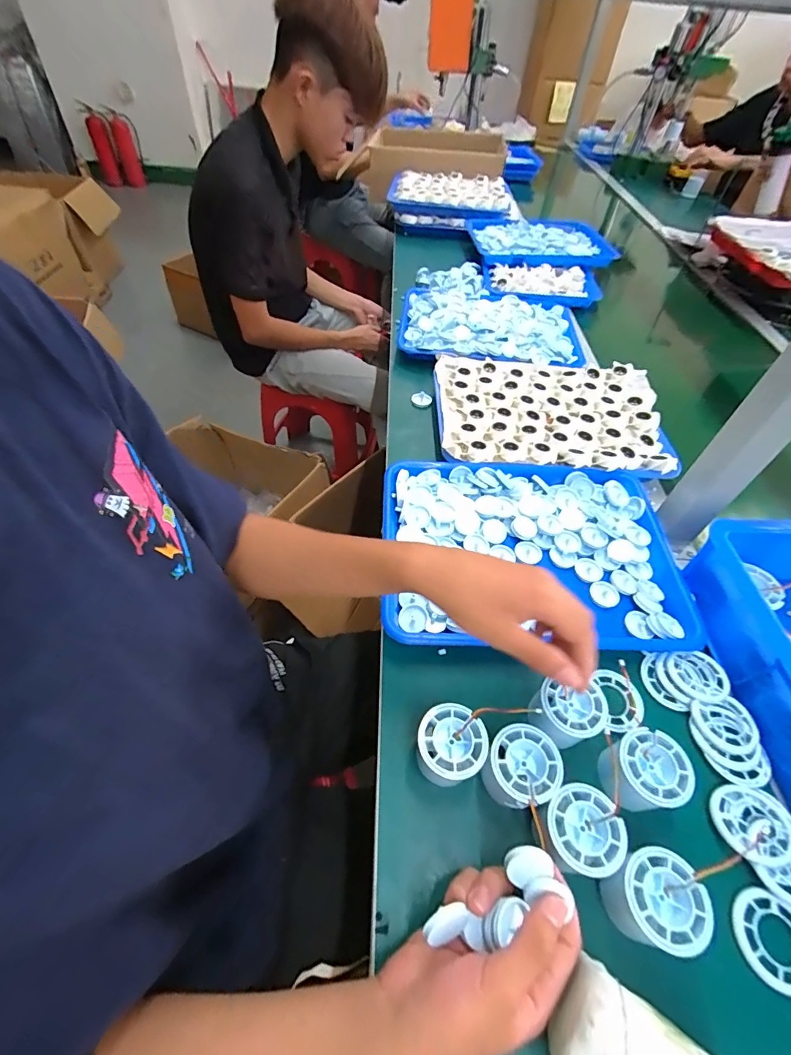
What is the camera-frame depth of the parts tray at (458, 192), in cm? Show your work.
Edges: (388, 191), (513, 199)
Real span across the line of sight ≈ 35.9 cm
Span in pixels = √((513 − 388)² + (199 − 191)²) = 125 px
Focal length ≈ 440 px
Depth = focal length × real span / span in pixels = 440 × 35.9 / 125 = 126.4 cm
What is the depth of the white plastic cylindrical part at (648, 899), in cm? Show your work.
Edges: (602, 902), (711, 902)
Real span across the line of sight ≈ 7.9 cm
Span in pixels = 711 − 602 = 109 px
Depth = focal length × real span / span in pixels = 440 × 7.9 / 109 = 31.9 cm
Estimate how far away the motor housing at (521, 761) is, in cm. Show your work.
Edges: (521, 722), (521, 809)
Real span across the line of sight ≈ 7.2 cm
Span in pixels = 809 − 722 = 87 px
Depth = focal length × real span / span in pixels = 440 × 7.2 / 87 = 36.4 cm
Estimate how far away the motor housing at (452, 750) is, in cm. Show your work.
Edges: (451, 702), (451, 787)
Real span across the line of sight ≈ 7.2 cm
Span in pixels = 787 − 702 = 85 px
Depth = focal length × real span / span in pixels = 440 × 7.2 / 85 = 37.3 cm
